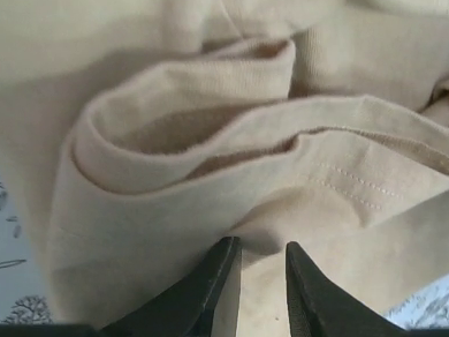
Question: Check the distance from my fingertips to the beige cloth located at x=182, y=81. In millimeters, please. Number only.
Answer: 64

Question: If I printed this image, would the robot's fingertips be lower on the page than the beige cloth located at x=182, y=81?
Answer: yes

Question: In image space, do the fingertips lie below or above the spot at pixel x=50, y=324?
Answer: above

